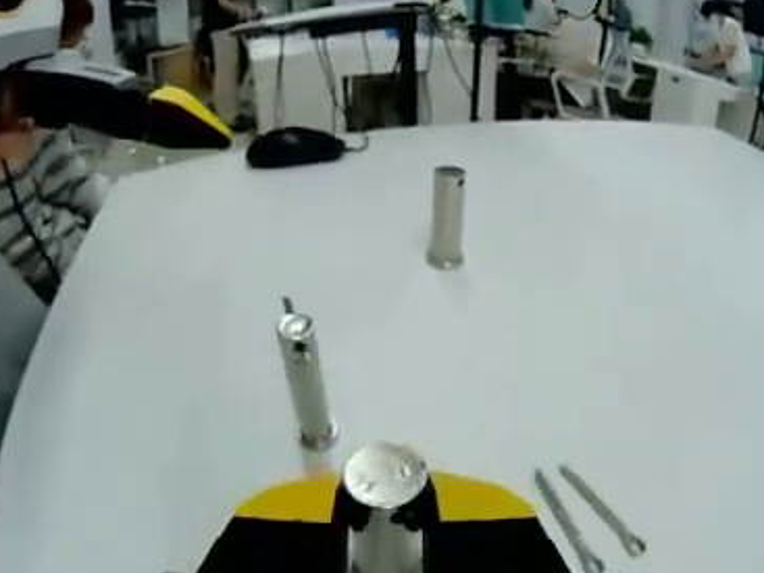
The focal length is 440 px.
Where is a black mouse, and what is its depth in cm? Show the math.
Pixel: (290, 146)
Edge pixels: (248, 147), (344, 147)
Apparent span = 344 - 248 = 96 px
True span ≈ 10.6 cm
Depth = focal length * true span / apparent span = 440 * 10.6 / 96 = 48.6 cm
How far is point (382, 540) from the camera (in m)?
0.101
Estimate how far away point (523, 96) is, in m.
2.050
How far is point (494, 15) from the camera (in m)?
1.564
